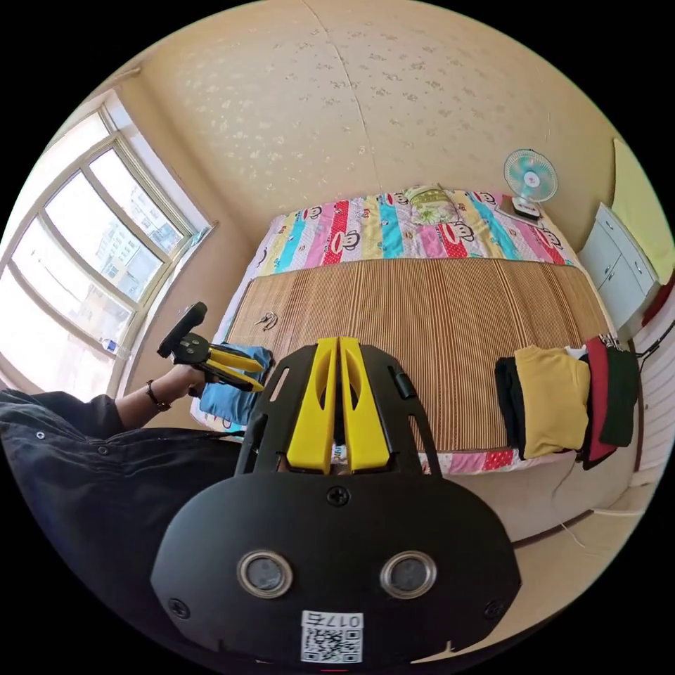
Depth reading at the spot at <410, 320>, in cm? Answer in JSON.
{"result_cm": 87.6}
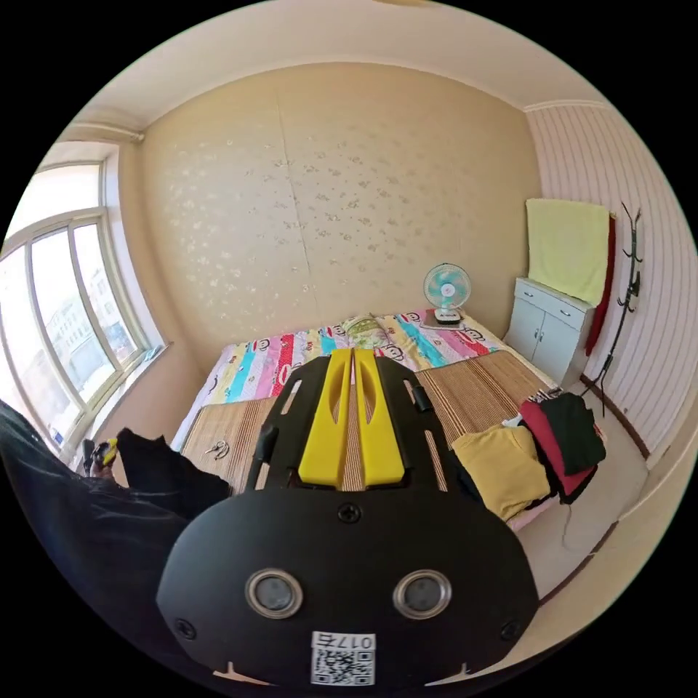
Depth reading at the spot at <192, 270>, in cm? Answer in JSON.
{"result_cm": 157.4}
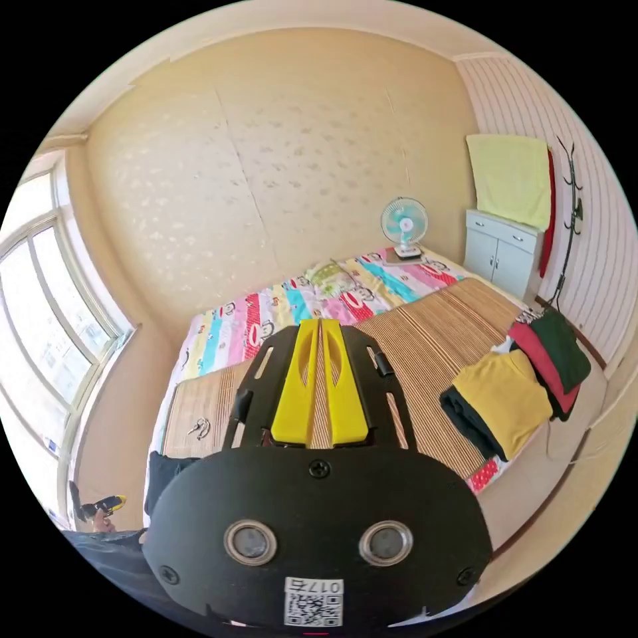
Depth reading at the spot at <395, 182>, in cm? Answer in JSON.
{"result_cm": 147.8}
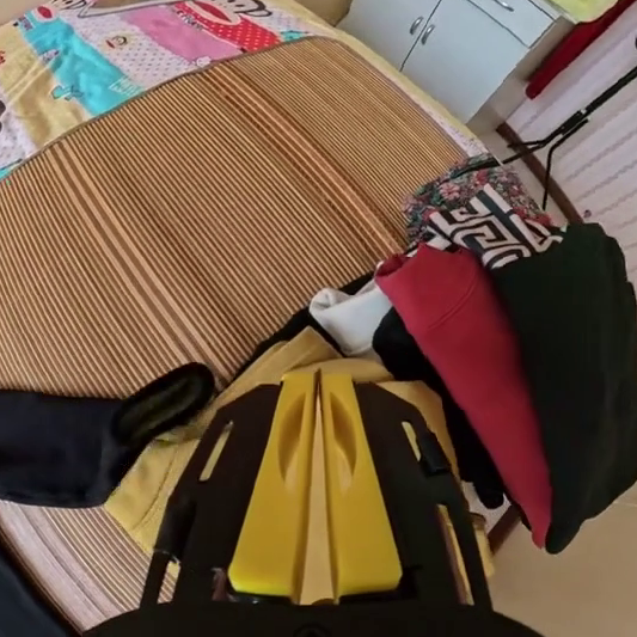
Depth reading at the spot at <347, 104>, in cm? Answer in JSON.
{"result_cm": 71.9}
